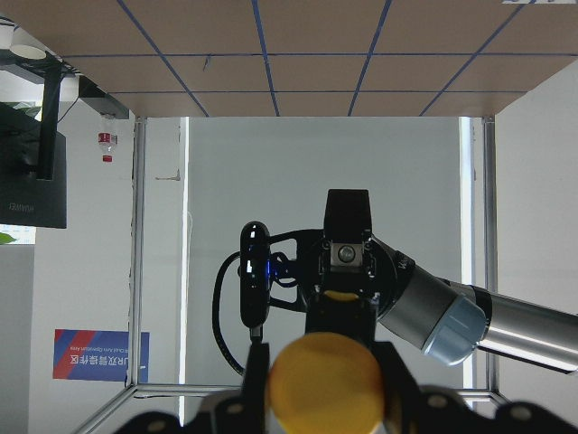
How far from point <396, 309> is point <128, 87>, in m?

The distance is about 1.037 meters.

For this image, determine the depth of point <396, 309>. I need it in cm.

Depth: 42.9 centimeters.

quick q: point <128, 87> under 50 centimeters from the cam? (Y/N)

N

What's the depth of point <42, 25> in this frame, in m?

The camera is 0.832 meters from point <42, 25>.

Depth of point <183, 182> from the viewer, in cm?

About 263.9 centimeters from the camera.

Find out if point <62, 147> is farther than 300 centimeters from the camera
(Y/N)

N

